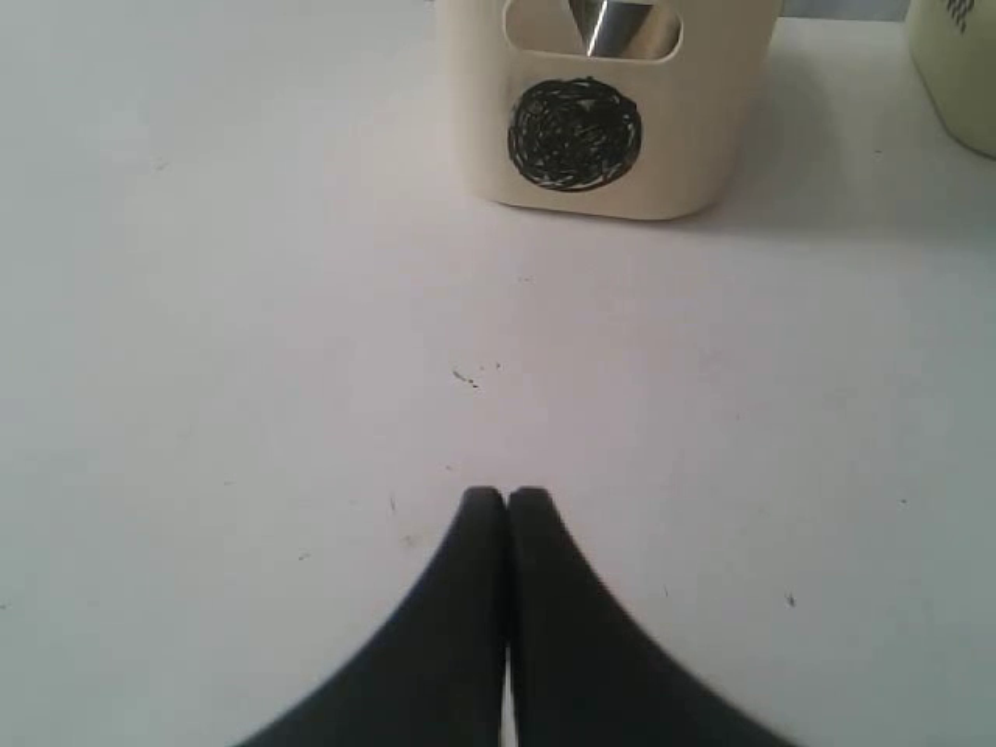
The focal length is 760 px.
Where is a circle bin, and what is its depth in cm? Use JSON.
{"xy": [579, 120], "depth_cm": 37.4}
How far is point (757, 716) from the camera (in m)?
0.228
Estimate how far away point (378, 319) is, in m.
0.362
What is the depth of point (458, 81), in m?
0.381
